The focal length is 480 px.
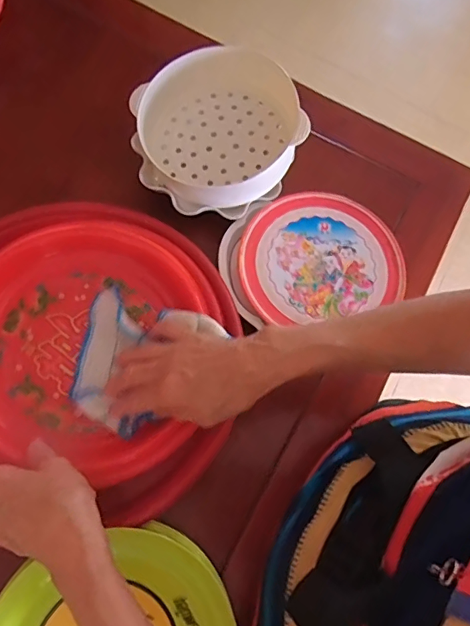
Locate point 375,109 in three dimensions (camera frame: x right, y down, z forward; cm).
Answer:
(55.9, -80.9, 191.3)

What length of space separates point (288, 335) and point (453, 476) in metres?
0.145

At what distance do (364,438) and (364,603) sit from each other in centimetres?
12.6

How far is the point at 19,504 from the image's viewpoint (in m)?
0.348

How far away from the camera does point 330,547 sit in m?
0.317

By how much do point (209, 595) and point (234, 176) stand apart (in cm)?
40.5

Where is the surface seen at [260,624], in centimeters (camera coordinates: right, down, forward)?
(1.9, 23.4, 36.8)

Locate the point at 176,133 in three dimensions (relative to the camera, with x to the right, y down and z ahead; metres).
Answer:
(-0.067, -0.207, 0.553)

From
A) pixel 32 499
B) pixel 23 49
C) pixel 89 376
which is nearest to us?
pixel 32 499

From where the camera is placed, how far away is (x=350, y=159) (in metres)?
0.607

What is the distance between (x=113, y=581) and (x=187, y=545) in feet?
0.382

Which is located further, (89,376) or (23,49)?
(23,49)

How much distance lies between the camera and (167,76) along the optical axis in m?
0.536

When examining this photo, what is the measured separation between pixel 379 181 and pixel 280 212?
16.5cm

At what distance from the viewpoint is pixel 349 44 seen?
5.914ft

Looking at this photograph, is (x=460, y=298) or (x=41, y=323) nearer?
(x=460, y=298)

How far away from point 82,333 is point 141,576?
0.222m

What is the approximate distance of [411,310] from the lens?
0.361 meters

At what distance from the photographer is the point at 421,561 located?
27.9 cm

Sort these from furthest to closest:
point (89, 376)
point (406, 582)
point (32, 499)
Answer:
point (89, 376), point (32, 499), point (406, 582)

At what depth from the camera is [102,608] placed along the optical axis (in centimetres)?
30.3

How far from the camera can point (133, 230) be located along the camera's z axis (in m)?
0.494
